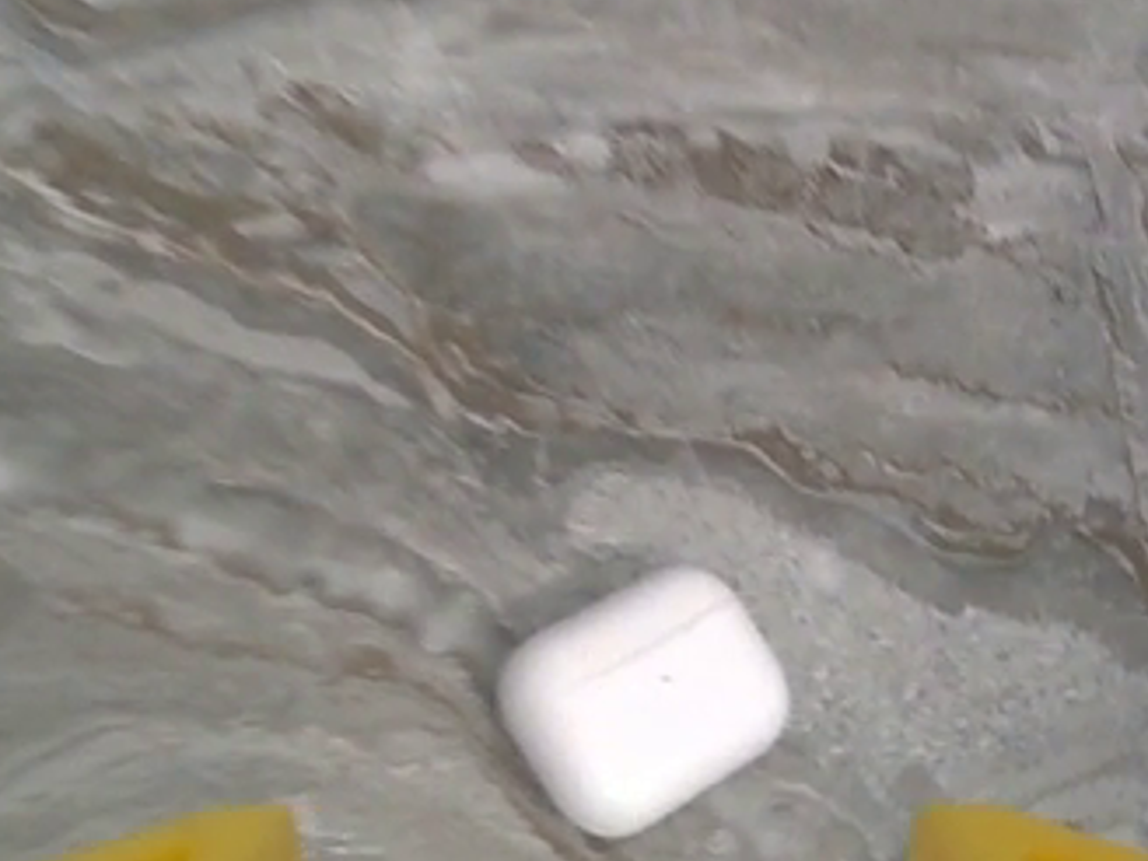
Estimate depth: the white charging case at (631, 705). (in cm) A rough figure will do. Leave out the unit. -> 28
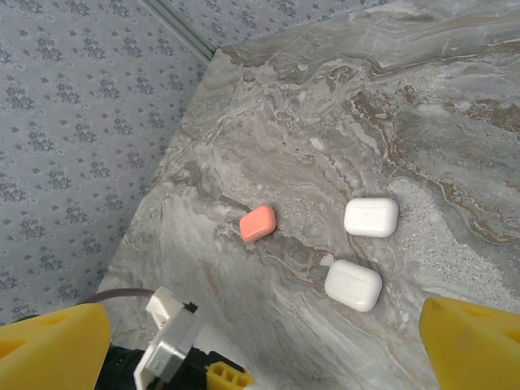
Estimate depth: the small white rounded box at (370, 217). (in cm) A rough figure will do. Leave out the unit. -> 35
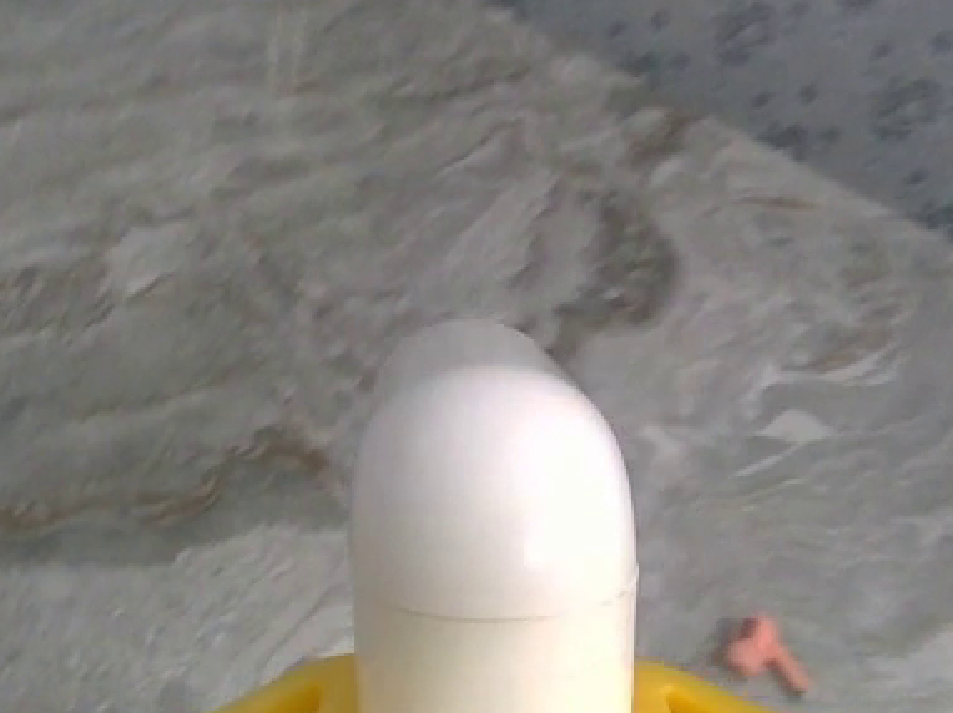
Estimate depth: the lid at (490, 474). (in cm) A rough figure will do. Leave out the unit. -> 7
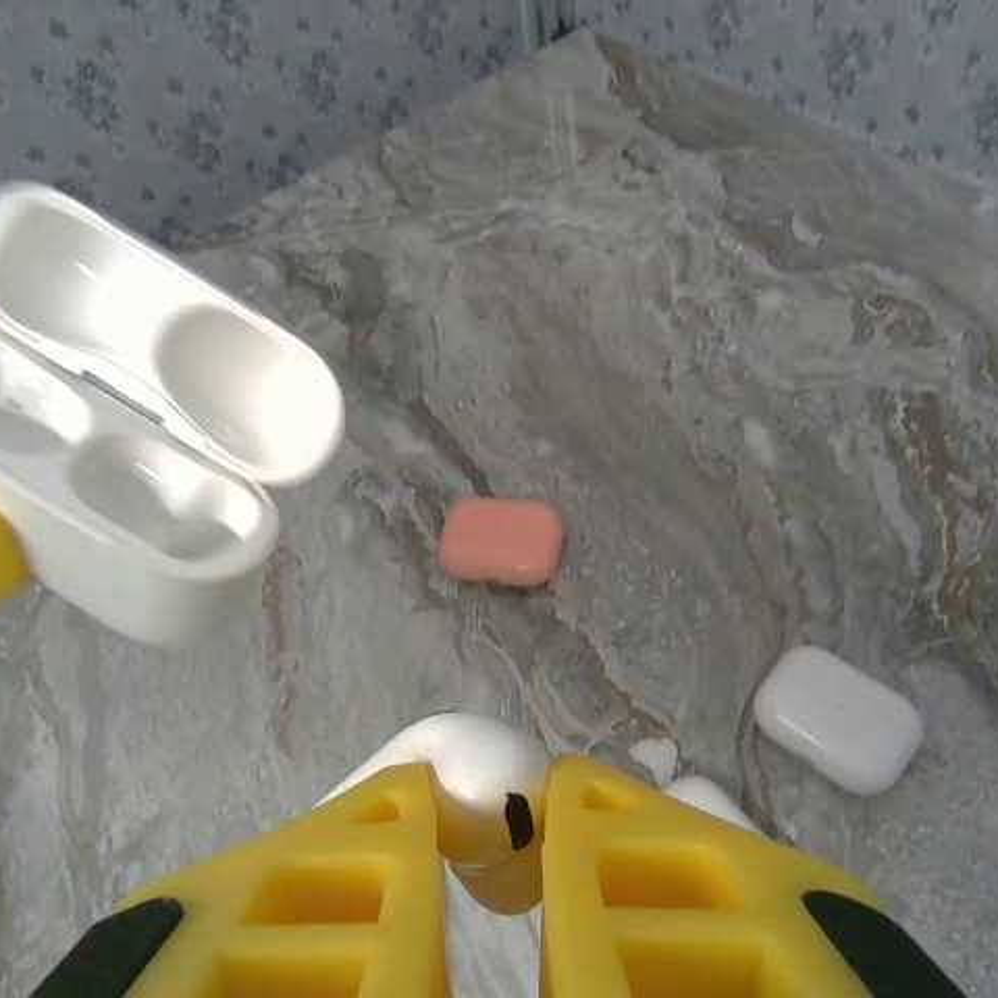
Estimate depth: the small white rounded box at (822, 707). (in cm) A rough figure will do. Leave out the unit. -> 32
